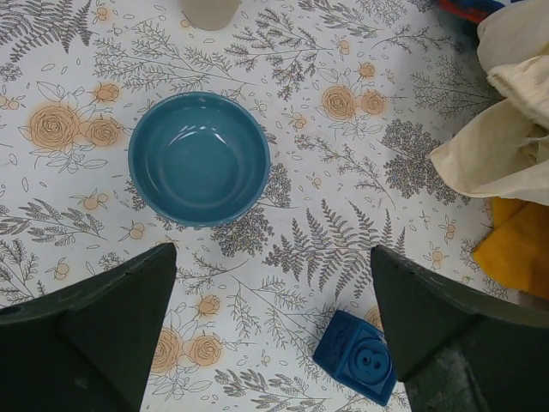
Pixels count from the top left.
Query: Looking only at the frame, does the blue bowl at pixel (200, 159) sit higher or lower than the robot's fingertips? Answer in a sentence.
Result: In the frame, the blue bowl at pixel (200, 159) appears higher than the robot's fingertips.
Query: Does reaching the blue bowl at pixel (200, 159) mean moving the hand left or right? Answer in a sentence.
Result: The side of the gripper that the blue bowl at pixel (200, 159) is on is the left.
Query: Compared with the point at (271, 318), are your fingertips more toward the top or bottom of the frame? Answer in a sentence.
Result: The fingertips are closer to the top edge than the point at (271, 318).
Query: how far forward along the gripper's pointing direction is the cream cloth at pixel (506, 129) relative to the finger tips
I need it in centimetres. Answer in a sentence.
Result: The approach depth from the fingertips to the cream cloth at pixel (506, 129) is about 16.4 cm.
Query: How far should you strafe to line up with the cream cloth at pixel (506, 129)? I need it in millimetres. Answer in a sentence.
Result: Centering the tool tip on the cream cloth at pixel (506, 129) calls for a sideways translation of 206 mm right.
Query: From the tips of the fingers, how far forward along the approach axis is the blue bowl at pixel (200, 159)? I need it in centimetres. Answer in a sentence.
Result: Looking down the gripper's axis, the fingertips are behind the blue bowl at pixel (200, 159) by 15.5 cm.
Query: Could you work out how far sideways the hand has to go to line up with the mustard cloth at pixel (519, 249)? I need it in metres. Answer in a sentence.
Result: Relative to the jaws, the side-to-side position of the mustard cloth at pixel (519, 249) is 0.271 m right.
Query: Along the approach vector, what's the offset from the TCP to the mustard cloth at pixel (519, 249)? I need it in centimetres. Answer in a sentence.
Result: The along-axis distance from the fingertips to the mustard cloth at pixel (519, 249) works out to 12.3 cm.
